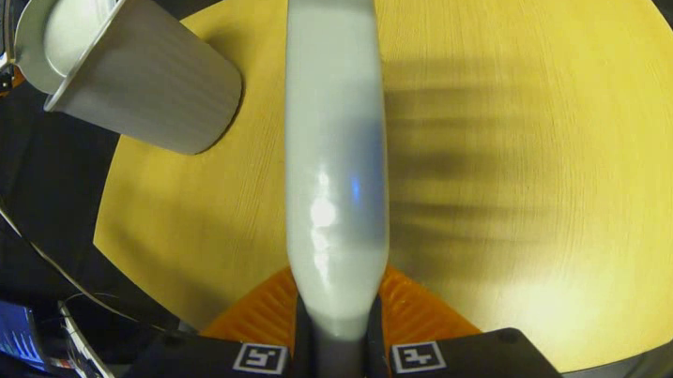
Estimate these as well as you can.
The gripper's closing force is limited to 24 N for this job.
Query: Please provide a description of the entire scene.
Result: A gripper with orange fingers and black-and-white square markers is positioned at the bottom of the view, with a long, shiny pale object between its fingers. Beneath it is a yellowish wood-grain tabletop with a curved edge, and a grey bucket-like container is at the upper left. The area to the left of the table is dark, with a thin cable visible.
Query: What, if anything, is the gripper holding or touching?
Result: A glossy, pale grey elongated object
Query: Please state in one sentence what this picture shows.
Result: The picture shows a gripper with orange fingers around a glossy, pale elongated object above a light wooden tabletop.
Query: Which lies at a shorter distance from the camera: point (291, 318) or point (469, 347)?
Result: Point (469, 347) is the nearer one.
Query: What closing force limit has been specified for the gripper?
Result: The closing force limit is 24 N.
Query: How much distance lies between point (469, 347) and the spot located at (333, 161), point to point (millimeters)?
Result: ~80 millimeters
